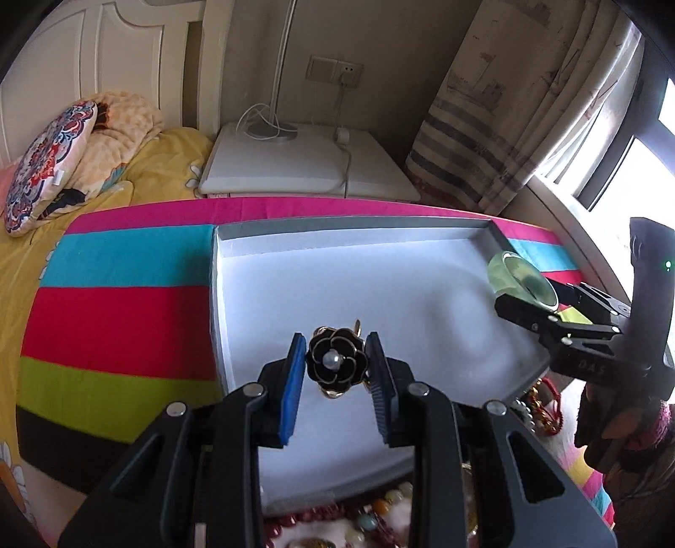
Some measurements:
- point (351, 307) distance to camera: 18.3 centimeters.
- depth of the grey tray at pixel (350, 224): 20.5 centimeters.
- deeper of point (279, 119) and point (228, 65): Point (279, 119).
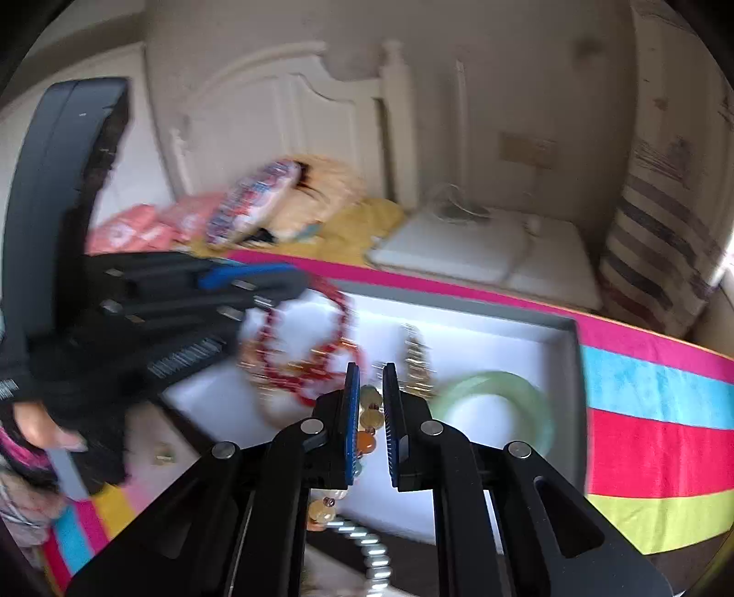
- point (302, 92) distance to camera: 80.6 centimeters.
- depth of point (452, 421): 16.9 centimeters.
- deeper of point (220, 372) and point (600, 227): Point (600, 227).
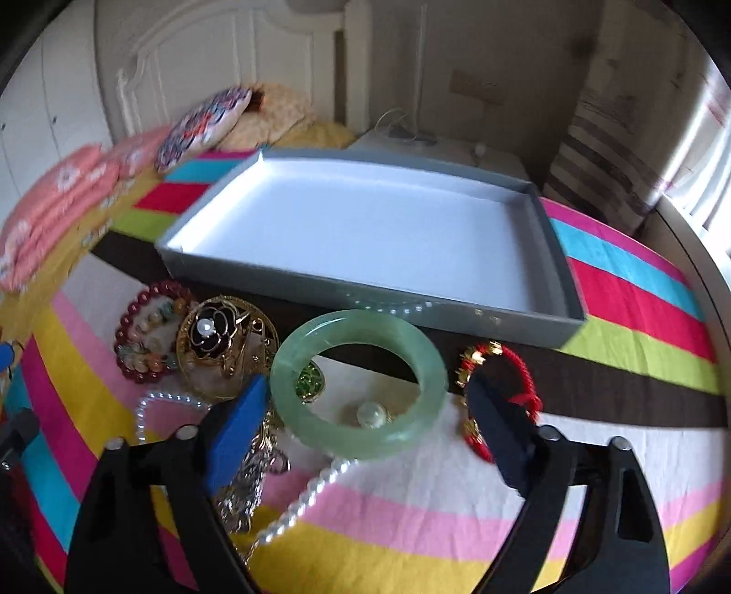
- the empty grey box at pixel (366, 293) distance to camera: 14.7 centimeters.
- depth of point (159, 265): 19.7 centimeters.
- deeper of point (207, 267) and point (131, 253): Point (131, 253).
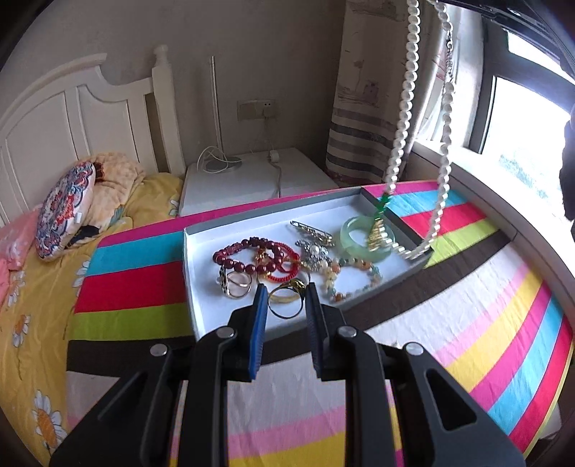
- the shallow white tray at pixel (201, 287) distance to camera: 23.9 centimeters.
- depth of the white nightstand at pixel (252, 180): 74.5 centimeters.
- deeper of point (106, 258) and the striped cloth at pixel (467, 316): Point (106, 258).
